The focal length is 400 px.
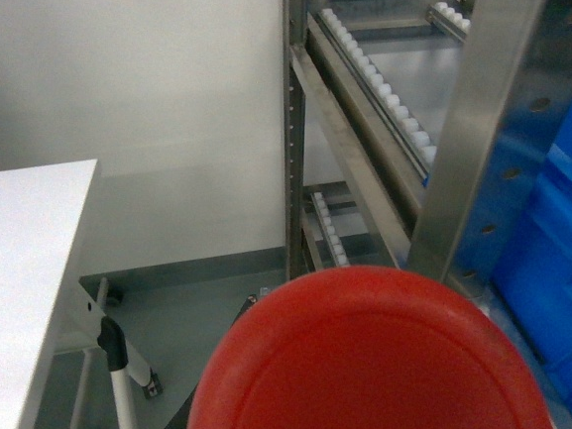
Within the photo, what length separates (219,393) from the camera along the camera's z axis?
71mm

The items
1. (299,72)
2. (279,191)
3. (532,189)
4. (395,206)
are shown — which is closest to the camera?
(532,189)

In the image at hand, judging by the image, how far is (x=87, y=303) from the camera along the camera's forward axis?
71.9cm

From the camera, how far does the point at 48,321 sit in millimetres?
450

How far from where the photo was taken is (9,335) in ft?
1.436

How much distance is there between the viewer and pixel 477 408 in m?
0.071

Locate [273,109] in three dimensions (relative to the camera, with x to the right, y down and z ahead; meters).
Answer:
(-0.034, -0.279, 1.068)

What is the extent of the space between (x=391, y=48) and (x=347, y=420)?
1.076 m

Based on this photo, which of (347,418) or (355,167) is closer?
(347,418)

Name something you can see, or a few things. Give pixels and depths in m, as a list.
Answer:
- red button [369,363]: 0.074 m

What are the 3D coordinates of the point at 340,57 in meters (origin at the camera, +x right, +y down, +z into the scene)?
(0.108, -0.309, 0.791)

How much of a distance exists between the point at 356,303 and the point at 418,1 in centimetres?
108.6

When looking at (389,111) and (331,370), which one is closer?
(331,370)

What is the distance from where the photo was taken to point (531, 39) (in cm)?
21.9

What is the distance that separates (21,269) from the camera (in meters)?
0.511

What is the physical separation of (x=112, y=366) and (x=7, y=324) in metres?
0.370

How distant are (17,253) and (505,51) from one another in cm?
59.3

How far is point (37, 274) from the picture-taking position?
1.654 feet
